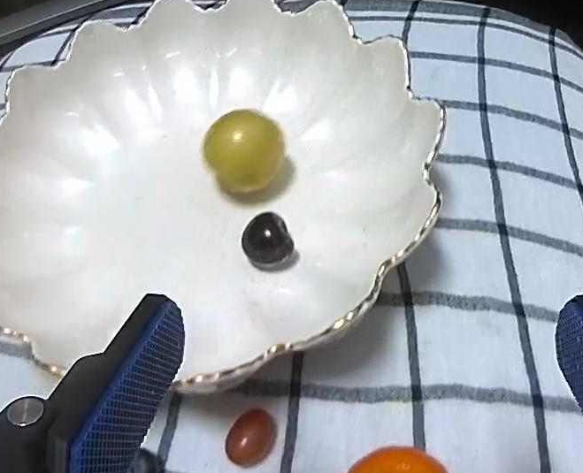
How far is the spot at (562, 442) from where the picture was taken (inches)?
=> Around 8.7 inches.
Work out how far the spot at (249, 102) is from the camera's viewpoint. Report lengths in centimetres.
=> Around 36.8 centimetres.
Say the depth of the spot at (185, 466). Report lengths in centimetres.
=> Around 24.3 centimetres.
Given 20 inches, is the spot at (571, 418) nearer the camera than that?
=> Yep.
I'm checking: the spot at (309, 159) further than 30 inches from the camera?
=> Nope.
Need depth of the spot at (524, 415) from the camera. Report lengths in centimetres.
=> Around 23.3 centimetres.
